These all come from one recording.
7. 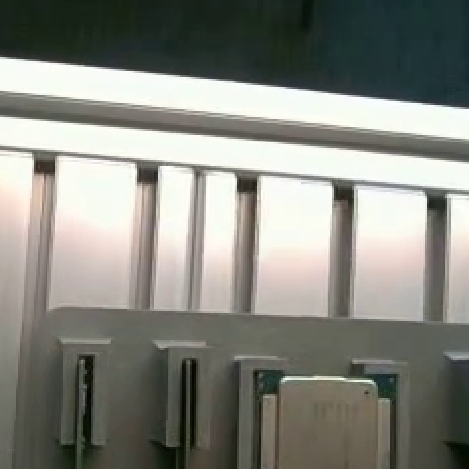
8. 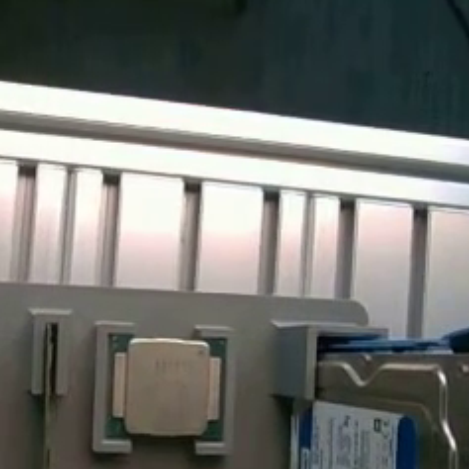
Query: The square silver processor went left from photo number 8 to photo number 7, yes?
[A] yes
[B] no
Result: [B]
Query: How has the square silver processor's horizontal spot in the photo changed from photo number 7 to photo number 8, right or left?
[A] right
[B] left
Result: [B]
